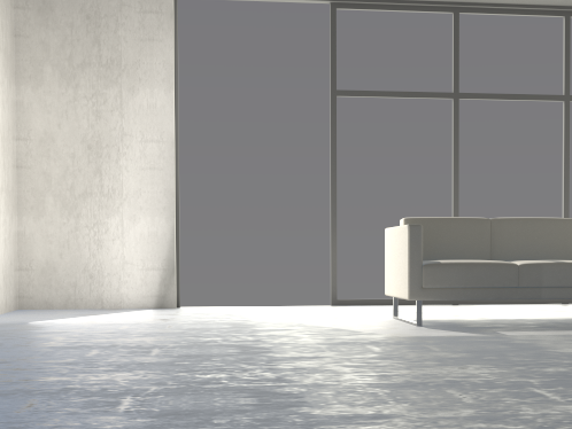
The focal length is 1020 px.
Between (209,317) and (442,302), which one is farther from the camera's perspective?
(442,302)

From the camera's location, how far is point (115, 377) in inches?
134

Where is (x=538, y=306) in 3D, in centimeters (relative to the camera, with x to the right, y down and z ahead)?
(202, 74, 802)

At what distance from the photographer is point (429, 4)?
8.44 metres

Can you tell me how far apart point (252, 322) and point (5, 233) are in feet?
7.59

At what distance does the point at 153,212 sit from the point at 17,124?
121cm

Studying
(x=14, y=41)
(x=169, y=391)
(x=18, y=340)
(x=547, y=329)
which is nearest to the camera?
(x=169, y=391)

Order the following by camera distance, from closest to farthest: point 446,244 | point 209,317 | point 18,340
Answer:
1. point 18,340
2. point 446,244
3. point 209,317

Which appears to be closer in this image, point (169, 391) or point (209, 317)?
point (169, 391)

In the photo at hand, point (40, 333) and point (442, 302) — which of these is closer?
point (40, 333)

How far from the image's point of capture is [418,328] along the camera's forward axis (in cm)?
563

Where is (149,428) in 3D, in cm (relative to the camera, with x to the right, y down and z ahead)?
(-32, 50, 238)

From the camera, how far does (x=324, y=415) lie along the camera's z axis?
254cm

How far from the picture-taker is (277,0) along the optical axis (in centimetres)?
840

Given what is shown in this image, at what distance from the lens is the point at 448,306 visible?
319 inches

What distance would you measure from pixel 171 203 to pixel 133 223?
330 millimetres

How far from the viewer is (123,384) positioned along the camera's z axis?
3219 millimetres

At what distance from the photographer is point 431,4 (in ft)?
27.7

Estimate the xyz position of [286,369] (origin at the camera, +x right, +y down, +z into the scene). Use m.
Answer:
(0.00, 0.55, 3.60)

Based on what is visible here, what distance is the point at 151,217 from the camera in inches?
318

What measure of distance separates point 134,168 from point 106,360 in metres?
4.24

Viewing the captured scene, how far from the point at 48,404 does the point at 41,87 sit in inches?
221

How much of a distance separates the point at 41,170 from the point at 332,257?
7.79 ft
